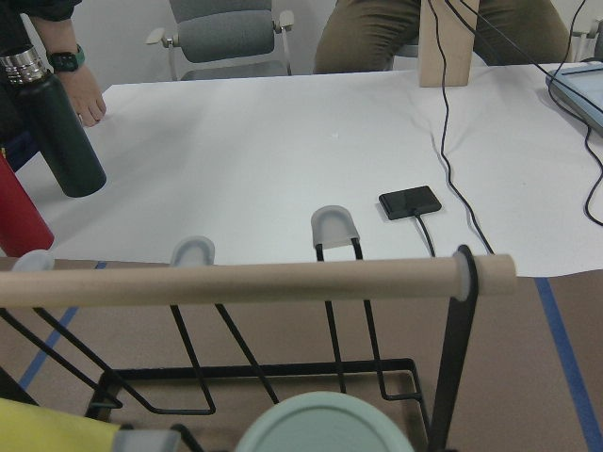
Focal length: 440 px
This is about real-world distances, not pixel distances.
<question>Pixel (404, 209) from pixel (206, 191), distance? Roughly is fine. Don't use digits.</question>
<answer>Three hundred seven millimetres.</answer>
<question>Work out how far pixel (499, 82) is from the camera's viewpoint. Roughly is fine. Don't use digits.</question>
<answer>Eight hundred sixty-five millimetres.</answer>
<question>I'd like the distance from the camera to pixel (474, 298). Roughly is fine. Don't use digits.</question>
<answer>One hundred forty-five millimetres.</answer>
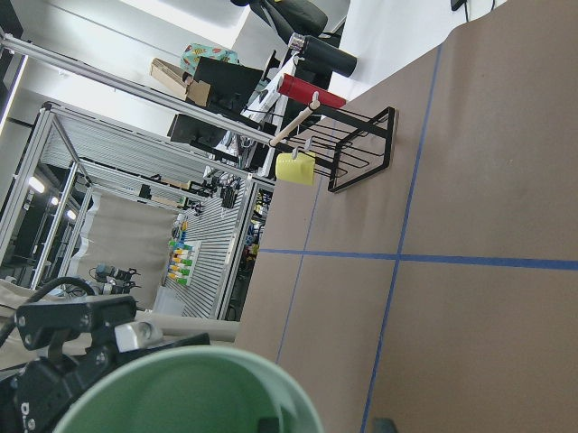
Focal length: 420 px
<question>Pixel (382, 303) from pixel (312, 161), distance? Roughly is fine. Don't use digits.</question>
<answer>Three hundred forty-nine millimetres.</answer>
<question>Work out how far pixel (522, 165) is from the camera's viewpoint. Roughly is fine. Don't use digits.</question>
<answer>Five hundred thirteen millimetres.</answer>
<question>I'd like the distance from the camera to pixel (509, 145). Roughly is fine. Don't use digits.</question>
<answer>Five hundred forty-one millimetres.</answer>
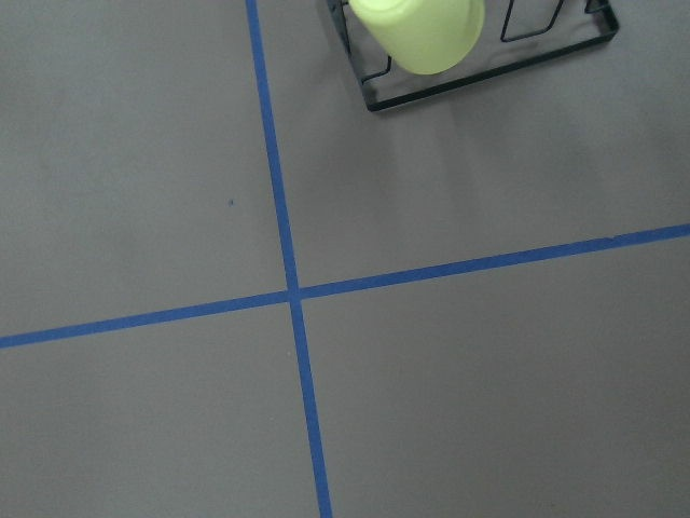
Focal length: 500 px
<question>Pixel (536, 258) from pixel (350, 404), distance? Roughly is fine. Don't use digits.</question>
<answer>One hundred ninety-six millimetres.</answer>
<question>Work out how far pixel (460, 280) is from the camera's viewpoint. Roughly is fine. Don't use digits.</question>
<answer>Four hundred twenty millimetres.</answer>
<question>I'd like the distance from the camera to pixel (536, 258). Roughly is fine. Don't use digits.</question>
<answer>Four hundred seventeen millimetres.</answer>
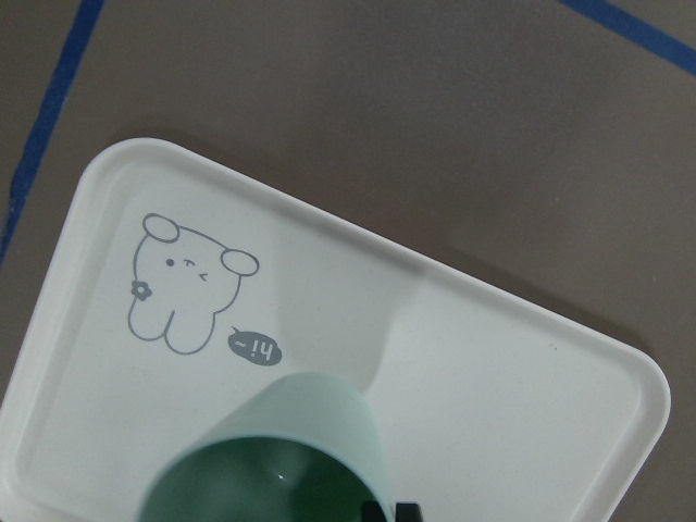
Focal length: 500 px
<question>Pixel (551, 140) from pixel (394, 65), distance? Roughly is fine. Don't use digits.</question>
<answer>Eighty-three millimetres.</answer>
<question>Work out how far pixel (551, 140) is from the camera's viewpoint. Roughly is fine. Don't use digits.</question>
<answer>Two hundred thirty-nine millimetres.</answer>
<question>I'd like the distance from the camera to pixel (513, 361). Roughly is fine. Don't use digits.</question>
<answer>Two hundred fifty-seven millimetres.</answer>
